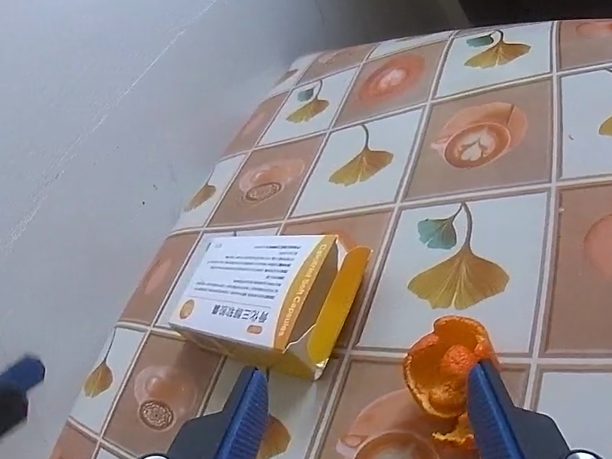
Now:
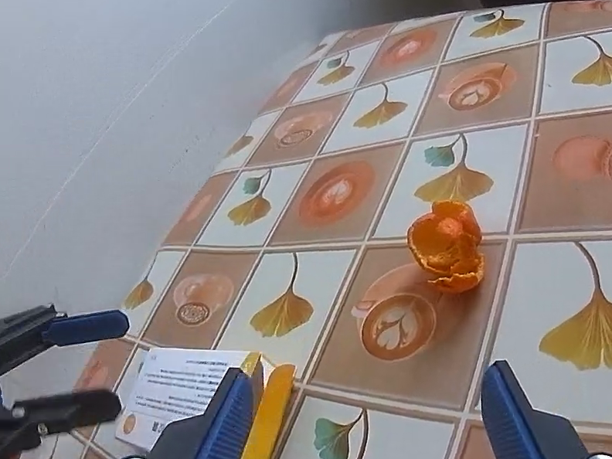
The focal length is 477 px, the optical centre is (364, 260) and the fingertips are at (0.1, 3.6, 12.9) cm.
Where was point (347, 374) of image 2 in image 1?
out of view
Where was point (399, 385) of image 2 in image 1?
out of view
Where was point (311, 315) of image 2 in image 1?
[289, 443]
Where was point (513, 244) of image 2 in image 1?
[538, 372]
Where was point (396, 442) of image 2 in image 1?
out of view
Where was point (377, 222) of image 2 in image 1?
[363, 322]
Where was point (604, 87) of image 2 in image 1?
out of view
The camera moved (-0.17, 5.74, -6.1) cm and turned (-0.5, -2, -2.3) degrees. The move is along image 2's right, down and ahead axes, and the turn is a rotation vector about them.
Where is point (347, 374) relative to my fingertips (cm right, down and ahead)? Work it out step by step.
In image 1: out of view, so can't triangulate
Depth by eye ≈ 25.2 cm
Right of the camera ≈ -0.9 cm
Down from the camera ≈ 6.2 cm
From the fingertips = (right, down, depth) - fingertips = (-0.9, 6.2, 25.2) - (0.1, 3.6, 12.9) = (-1.0, 2.6, 12.3) cm
Between the fingers? no
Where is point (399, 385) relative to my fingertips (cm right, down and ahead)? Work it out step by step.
In image 1: out of view, so can't triangulate
Depth by eye ≈ 23.1 cm
Right of the camera ≈ 1.8 cm
Down from the camera ≈ 6.2 cm
From the fingertips = (right, down, depth) - fingertips = (1.8, 6.2, 23.1) - (0.1, 3.6, 12.9) = (1.7, 2.6, 10.2) cm
Between the fingers? no
